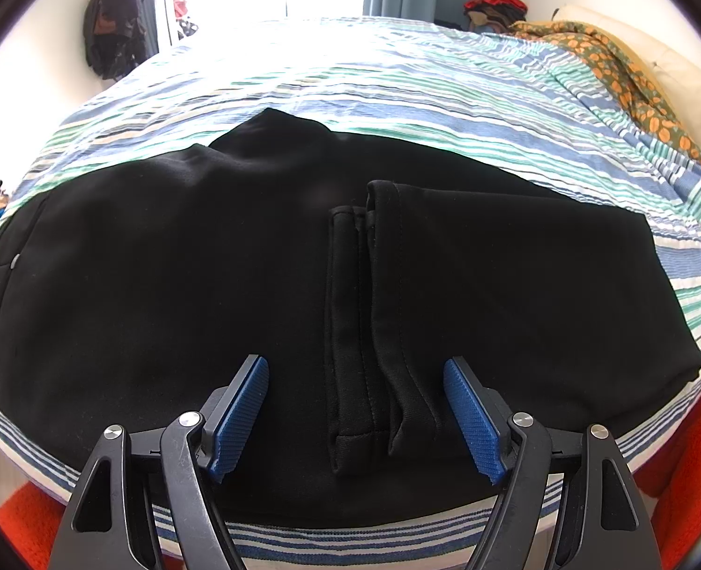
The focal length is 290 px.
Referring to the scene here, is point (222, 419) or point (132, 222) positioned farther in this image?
point (132, 222)

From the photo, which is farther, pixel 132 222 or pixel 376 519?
pixel 132 222

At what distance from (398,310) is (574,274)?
5.08 inches

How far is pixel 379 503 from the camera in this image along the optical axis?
0.10 meters

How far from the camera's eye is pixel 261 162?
0.17m

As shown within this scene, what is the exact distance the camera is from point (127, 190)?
0.14 m

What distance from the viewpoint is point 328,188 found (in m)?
0.16

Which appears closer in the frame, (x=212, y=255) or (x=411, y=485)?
(x=411, y=485)

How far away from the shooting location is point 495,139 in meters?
0.32

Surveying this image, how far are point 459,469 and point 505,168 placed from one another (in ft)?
1.02

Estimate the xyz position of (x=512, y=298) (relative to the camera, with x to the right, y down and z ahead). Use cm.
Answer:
(8.9, 0.7, 13.9)

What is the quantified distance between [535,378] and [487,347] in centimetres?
3.8

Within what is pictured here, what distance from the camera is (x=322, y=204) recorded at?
0.16m

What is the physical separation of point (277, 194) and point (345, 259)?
60 millimetres

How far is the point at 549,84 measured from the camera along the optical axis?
59.6 cm

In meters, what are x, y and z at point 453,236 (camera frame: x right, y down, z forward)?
(0.051, -0.024, 0.136)

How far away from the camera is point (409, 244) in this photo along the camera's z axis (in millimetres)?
128

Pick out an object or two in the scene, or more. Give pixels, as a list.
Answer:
- striped bed sheet (404,84)
